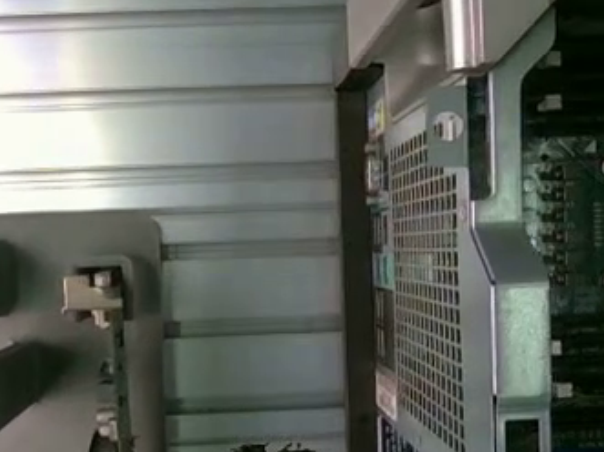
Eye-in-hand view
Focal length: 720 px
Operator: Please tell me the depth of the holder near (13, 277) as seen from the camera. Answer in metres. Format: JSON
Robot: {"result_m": 0.348}
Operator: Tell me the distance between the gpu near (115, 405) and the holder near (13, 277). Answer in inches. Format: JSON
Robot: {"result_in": 4.3}
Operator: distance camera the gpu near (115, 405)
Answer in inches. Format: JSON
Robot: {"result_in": 10.9}
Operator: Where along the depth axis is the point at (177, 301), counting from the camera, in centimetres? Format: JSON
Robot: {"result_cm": 36.3}
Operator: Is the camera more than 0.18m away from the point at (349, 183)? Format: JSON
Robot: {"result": true}
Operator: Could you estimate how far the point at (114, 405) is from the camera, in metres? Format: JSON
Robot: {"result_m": 0.281}
